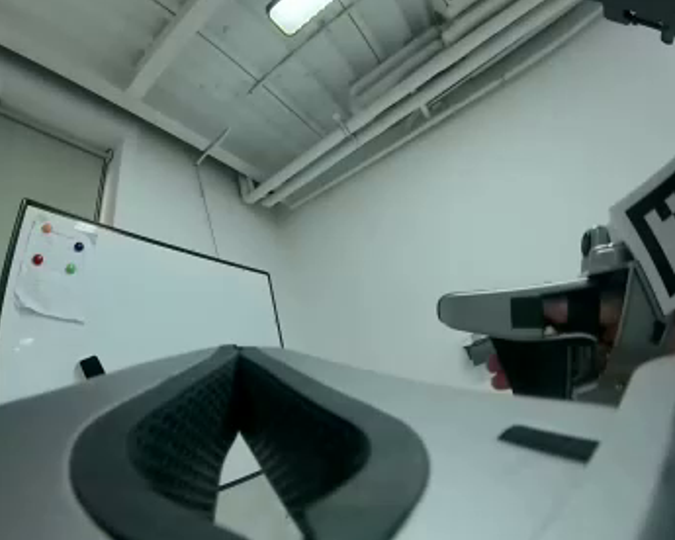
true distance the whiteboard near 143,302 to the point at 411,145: 2.2 m.
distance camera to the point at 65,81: 0.9 m.
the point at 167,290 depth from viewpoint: 0.9 m.
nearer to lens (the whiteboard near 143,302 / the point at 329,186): The whiteboard near 143,302.
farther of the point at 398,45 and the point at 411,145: The point at 411,145.
